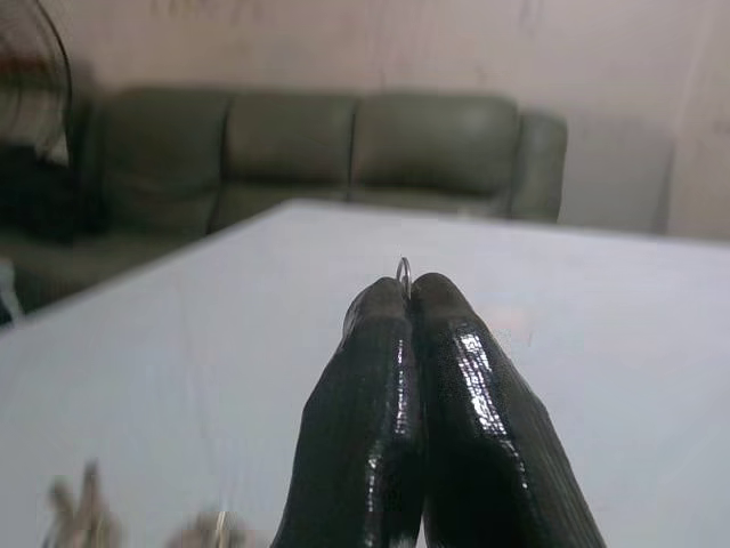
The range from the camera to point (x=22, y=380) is 0.303 meters.
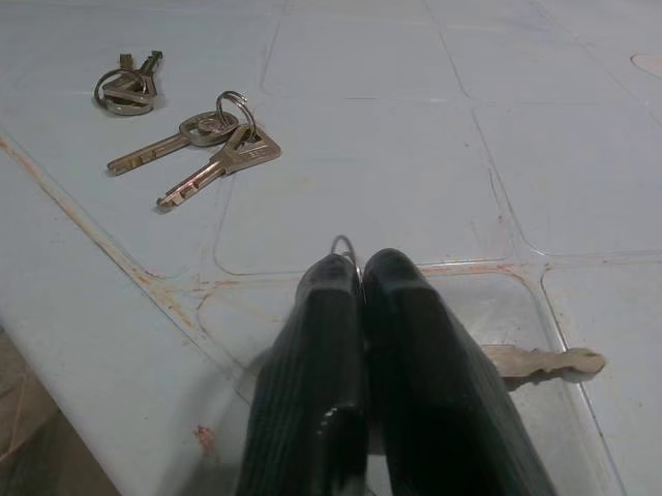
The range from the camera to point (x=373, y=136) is 0.193 meters.
